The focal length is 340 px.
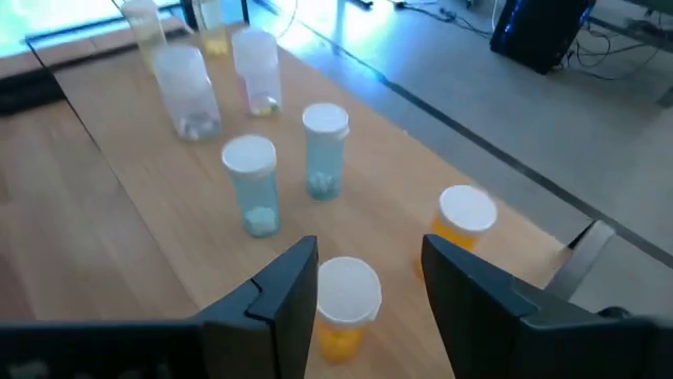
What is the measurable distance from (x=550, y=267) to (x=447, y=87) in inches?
81.13

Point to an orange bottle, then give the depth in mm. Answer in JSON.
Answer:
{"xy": [345, 305], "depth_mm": 122}

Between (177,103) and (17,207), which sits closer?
(177,103)

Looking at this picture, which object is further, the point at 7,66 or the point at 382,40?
the point at 382,40

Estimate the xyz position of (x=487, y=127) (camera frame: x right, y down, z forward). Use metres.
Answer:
(0.785, -0.335, 1.852)

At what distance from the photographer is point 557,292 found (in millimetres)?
164

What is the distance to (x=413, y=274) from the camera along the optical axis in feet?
0.658

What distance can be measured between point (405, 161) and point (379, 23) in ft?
8.829

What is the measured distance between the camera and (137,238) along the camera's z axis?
36.7cm

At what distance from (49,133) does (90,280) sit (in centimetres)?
26.0

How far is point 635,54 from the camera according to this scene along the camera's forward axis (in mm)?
2483

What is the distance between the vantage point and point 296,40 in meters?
2.396

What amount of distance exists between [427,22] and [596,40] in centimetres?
122.5

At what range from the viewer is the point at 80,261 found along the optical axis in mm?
344

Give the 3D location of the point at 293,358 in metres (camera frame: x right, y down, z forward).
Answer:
(-0.011, 0.037, 0.074)

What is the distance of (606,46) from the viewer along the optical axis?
2.444 m

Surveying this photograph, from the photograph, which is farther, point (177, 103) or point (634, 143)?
point (634, 143)

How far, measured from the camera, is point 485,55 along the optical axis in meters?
2.382
